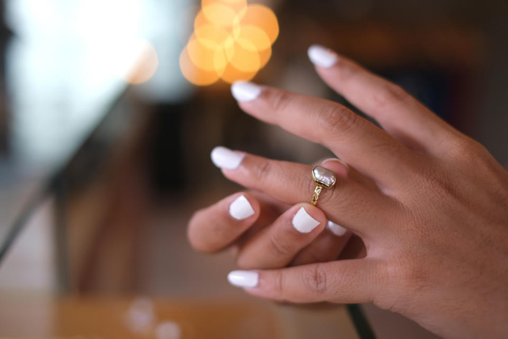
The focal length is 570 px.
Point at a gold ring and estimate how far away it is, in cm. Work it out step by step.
Position in the image: (321, 181)
Endpoints: (314, 205), (325, 168)
Size in the image = sqrt((325 - 314)^2 + (205 - 168)^2) = 39 px
Real size ≈ 1.7 cm
Distance from the camera = focal length * real size / size in the image = 570 * 1.7 / 39 = 24.8 cm
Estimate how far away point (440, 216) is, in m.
0.25
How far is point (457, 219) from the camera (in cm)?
25.1
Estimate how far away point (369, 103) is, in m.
0.31
